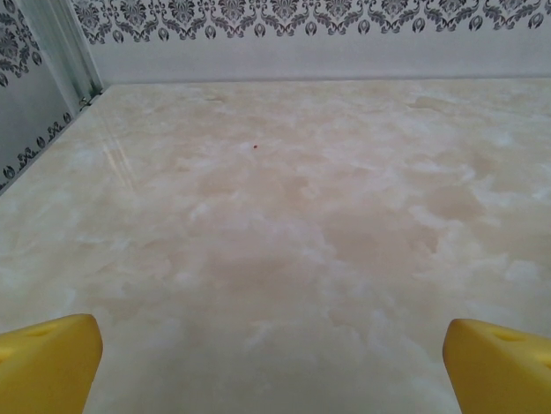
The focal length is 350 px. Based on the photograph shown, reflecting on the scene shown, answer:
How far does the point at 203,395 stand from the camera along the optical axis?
6.28 inches

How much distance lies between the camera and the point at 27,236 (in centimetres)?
24.3

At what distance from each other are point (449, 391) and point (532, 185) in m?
0.173

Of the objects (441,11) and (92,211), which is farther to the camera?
(441,11)

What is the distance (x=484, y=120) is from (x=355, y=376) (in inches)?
10.53

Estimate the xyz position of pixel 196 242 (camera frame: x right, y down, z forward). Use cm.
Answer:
(-5.3, 2.3, 22.9)

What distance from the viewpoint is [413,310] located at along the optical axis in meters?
0.185

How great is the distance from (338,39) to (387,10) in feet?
0.194

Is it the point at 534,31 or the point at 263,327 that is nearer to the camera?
the point at 263,327

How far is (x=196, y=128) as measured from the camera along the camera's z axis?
0.338 metres

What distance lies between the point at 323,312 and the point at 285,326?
2.2cm

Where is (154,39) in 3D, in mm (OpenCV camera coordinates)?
(-150, -208, 425)

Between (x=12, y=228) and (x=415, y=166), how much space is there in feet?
1.013

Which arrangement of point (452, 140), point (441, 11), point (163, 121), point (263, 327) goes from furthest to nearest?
point (441, 11) → point (163, 121) → point (452, 140) → point (263, 327)

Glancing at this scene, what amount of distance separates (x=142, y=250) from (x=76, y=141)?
0.177 meters

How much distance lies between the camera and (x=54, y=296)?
20.4 centimetres

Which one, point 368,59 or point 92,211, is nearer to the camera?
point 92,211

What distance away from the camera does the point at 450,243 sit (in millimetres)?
216

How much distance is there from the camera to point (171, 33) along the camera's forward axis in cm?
41.9

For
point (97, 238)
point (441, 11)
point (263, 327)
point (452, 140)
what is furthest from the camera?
point (441, 11)

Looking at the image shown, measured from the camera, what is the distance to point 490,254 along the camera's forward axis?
208mm

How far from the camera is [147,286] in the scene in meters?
0.206

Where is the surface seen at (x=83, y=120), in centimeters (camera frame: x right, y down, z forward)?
(-20.6, -9.3, 36.5)
